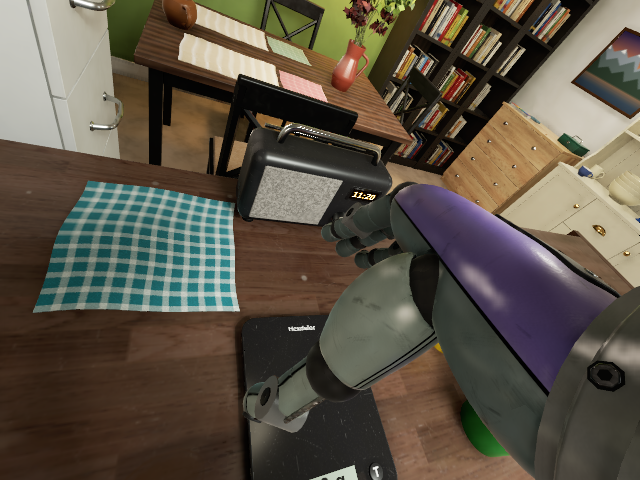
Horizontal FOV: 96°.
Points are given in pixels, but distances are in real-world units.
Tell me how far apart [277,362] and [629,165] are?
3.226 meters

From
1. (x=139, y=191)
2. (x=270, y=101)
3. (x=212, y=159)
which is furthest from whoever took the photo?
(x=212, y=159)

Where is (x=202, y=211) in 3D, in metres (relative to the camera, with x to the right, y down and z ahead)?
(-0.201, -0.049, 0.492)

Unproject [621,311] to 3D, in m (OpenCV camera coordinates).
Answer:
(0.048, 0.011, 0.046)

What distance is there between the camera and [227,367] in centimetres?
35.5

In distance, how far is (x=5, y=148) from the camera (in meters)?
0.422

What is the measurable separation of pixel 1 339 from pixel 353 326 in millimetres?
393

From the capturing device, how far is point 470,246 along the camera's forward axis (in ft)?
0.239

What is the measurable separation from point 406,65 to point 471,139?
4.176ft

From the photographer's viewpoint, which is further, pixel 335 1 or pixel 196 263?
pixel 335 1

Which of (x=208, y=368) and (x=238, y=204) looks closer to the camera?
(x=208, y=368)

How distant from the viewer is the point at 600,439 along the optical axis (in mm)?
37

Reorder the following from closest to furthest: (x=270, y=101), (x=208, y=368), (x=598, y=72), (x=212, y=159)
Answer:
(x=208, y=368), (x=270, y=101), (x=212, y=159), (x=598, y=72)

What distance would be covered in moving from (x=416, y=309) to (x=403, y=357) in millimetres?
16

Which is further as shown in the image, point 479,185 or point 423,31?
point 479,185

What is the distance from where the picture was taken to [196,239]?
0.453m

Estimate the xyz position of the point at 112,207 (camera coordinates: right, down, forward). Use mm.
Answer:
(-309, -48, 429)

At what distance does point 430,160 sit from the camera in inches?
129.91

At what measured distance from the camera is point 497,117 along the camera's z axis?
2825 millimetres

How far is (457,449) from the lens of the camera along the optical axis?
0.407m

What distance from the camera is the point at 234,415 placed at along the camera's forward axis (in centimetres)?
32.6

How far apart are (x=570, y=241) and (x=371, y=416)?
122.9cm

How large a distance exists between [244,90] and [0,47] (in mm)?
500
